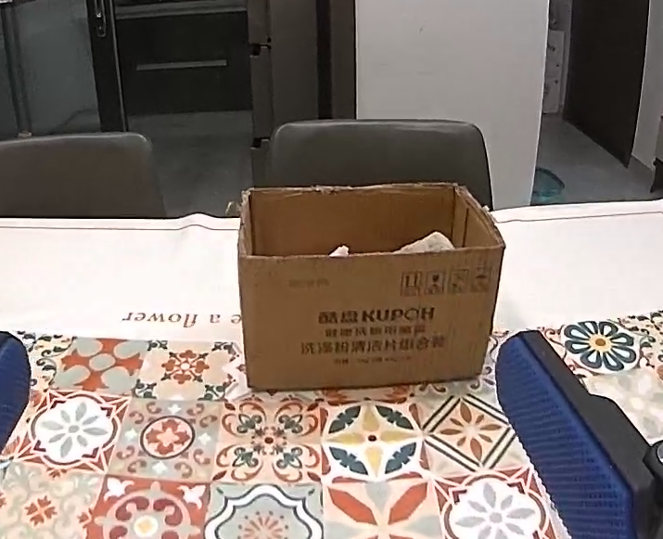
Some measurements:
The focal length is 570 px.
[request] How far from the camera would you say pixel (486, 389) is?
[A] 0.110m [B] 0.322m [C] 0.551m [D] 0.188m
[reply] C
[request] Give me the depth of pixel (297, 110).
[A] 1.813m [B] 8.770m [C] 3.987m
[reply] A
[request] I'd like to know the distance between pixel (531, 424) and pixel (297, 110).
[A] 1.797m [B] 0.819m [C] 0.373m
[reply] A
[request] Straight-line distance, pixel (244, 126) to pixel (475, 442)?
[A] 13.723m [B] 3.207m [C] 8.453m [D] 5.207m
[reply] B
